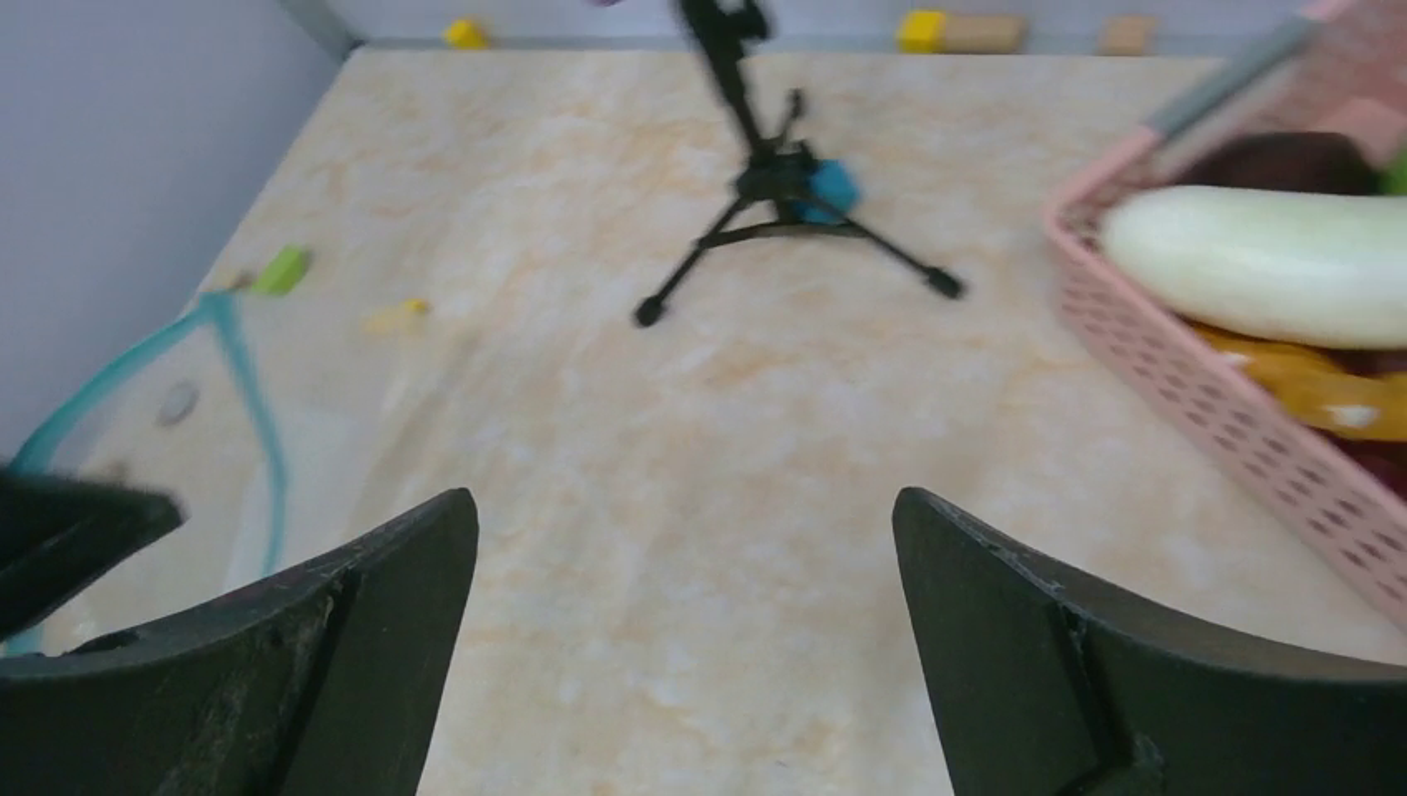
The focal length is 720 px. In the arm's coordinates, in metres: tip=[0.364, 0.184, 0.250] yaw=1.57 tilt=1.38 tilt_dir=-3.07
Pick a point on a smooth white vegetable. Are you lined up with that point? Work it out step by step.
Smooth white vegetable: at (1273, 264)
Spot straight below the gripper: (858, 668)
Offset right in the picture ≈ 0.179 m
Offset up in the picture ≈ 0.113 m
Picture right, in the arm's axes = (cos(yaw), sin(yaw)) = (cos(1.57), sin(1.57)) = (0.001, 1.000)
Picture up, in the arm's axes = (-sin(yaw), cos(yaw)) = (-1.000, 0.001)
Move = offset right × picture right + offset up × picture up = 0.179 × (0.001, 1.000) + 0.113 × (-1.000, 0.001) = (-0.113, 0.179) m
Target = tip + move = (0.364, 0.184) + (-0.113, 0.179) = (0.251, 0.363) m
Distance to move = √((-0.113)² + 0.179²) = 0.212 m
Lined up (within 0.02 m)? 0.212 ≥ 0.02, so no
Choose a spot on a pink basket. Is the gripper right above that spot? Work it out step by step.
Pink basket: at (1336, 53)
Spot straight below the gripper: (858, 668)
Offset right in the picture ≈ 0.254 m
Offset up in the picture ≈ 0.241 m
Picture right, in the arm's axes = (cos(yaw), sin(yaw)) = (cos(1.57), sin(1.57)) = (0.001, 1.000)
Picture up, in the arm's axes = (-sin(yaw), cos(yaw)) = (-1.000, 0.001)
Move = offset right × picture right + offset up × picture up = 0.254 × (0.001, 1.000) + 0.241 × (-1.000, 0.001) = (-0.241, 0.254) m
Target = tip + move = (0.364, 0.184) + (-0.241, 0.254) = (0.123, 0.438) m
Distance to move = √((-0.241)² + 0.254²) = 0.350 m
Lined up (within 0.02 m)? 0.350 ≥ 0.02, so no
